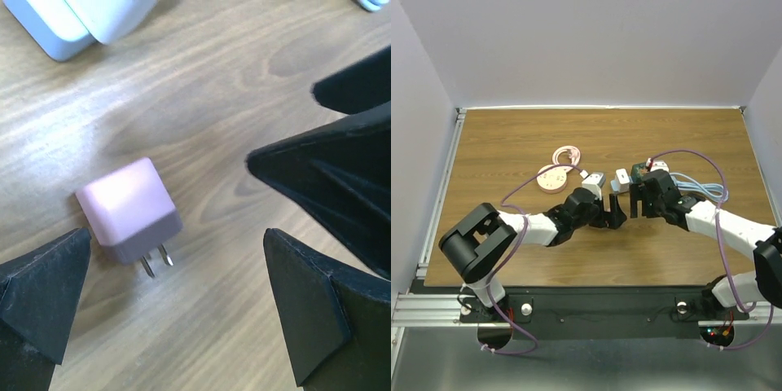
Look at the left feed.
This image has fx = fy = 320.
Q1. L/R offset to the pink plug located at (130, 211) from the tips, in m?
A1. left 0.024

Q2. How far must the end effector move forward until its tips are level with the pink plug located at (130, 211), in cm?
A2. 1.5

